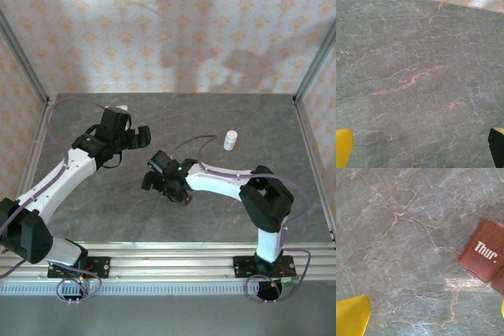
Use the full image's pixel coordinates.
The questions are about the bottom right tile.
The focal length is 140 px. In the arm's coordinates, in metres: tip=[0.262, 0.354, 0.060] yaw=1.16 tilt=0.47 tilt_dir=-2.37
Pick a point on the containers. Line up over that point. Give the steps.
Containers: pixel (499, 257)
Spot straight below the gripper: (454, 277)
Error right in the image ≈ 0.035 m
Error up in the image ≈ 0.032 m
Image right, in the arm's axes = (cos(yaw), sin(yaw)) = (cos(1.16), sin(1.16)) = (0.399, 0.917)
Image up, in the arm's axes = (-sin(yaw), cos(yaw)) = (-0.917, 0.399)
Move = error right * image right + error up * image up = 0.035 * (0.399, 0.917) + 0.032 * (-0.917, 0.399) = (-0.015, 0.045) m
Target = tip + move = (0.262, 0.354) + (-0.015, 0.045) = (0.247, 0.399) m
Length of the move = sqrt((-0.015)^2 + 0.045^2) = 0.047 m
Lined up to begin with (within 0.02 m)? 0.047 >= 0.02, so no
